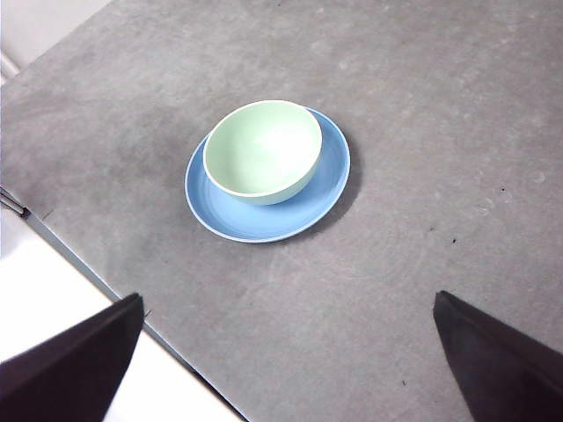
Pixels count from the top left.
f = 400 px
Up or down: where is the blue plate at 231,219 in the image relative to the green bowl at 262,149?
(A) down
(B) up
A
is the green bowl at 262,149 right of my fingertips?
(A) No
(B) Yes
A
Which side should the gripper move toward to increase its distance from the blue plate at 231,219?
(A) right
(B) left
A
